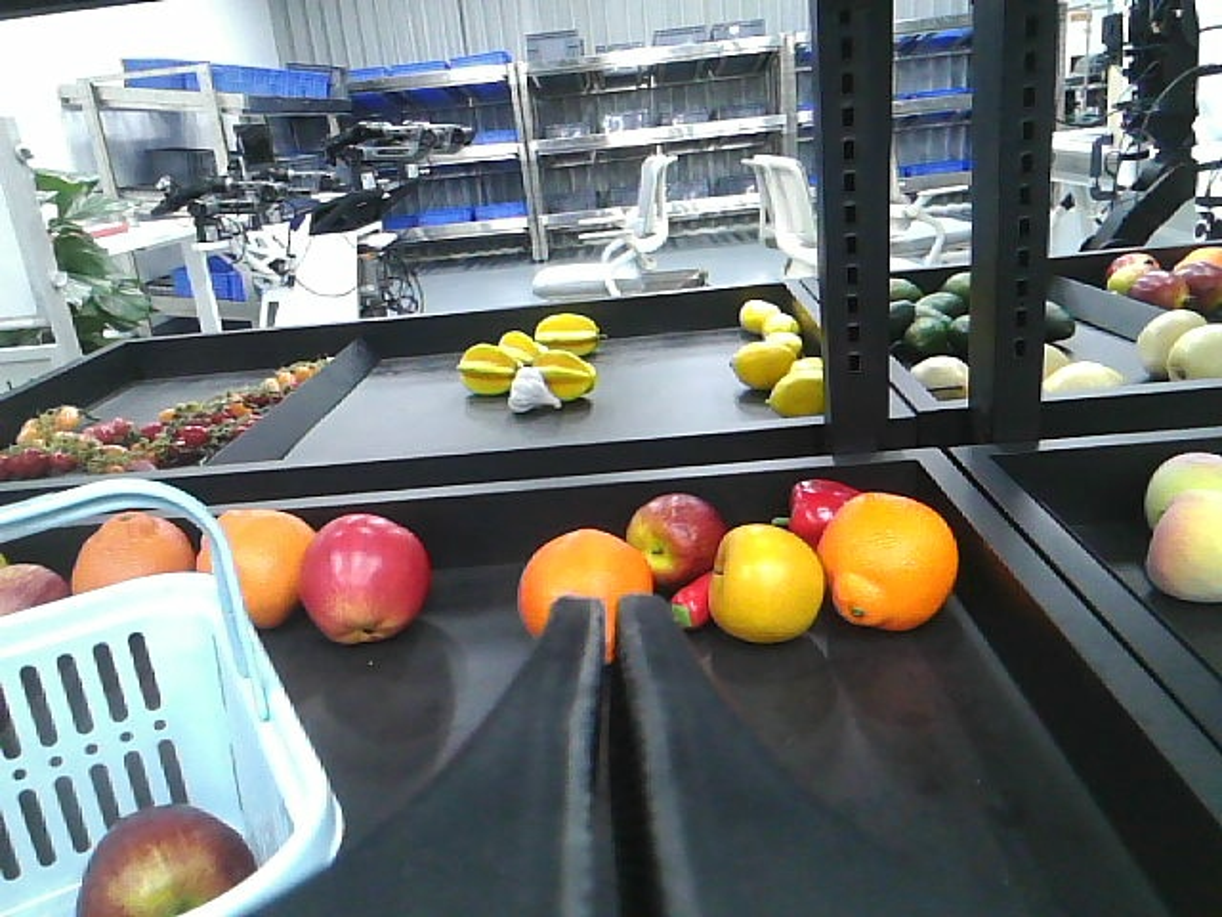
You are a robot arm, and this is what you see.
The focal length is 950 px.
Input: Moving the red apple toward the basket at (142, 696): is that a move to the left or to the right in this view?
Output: left
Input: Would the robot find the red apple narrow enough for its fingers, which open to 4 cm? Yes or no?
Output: No
